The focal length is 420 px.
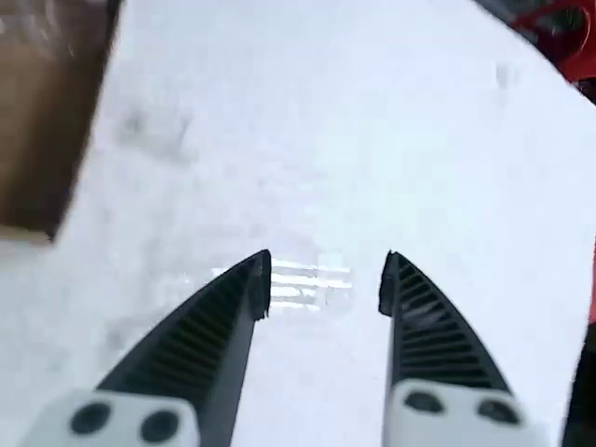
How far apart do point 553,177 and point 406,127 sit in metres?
0.22

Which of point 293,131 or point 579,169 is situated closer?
point 293,131

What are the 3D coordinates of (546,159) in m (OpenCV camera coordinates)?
(0.268, -0.072, 0.474)

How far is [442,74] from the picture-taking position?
16.11 inches

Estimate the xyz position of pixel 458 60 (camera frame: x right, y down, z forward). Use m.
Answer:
(0.152, -0.164, 0.424)

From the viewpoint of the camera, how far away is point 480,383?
85 millimetres

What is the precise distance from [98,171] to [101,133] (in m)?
0.02

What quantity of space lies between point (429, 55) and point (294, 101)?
0.550ft

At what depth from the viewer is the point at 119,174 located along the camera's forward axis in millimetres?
249

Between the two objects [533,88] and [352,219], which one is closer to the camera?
[352,219]

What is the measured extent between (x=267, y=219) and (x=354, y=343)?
11.3 centimetres

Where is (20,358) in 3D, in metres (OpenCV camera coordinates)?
(-0.144, 0.067, 0.211)

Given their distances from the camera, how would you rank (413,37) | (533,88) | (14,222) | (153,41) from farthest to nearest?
(533,88), (413,37), (153,41), (14,222)

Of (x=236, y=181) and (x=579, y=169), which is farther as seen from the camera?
(x=579, y=169)

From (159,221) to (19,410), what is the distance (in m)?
0.12

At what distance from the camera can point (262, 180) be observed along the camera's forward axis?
29.4 centimetres

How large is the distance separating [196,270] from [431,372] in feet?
0.65

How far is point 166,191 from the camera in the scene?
10.24 inches

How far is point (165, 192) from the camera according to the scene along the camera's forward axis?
260mm

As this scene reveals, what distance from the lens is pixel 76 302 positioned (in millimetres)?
227

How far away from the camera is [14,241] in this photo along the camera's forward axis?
0.713 feet

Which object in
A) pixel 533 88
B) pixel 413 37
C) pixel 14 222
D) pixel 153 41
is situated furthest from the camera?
pixel 533 88

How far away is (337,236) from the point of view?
31.8 centimetres
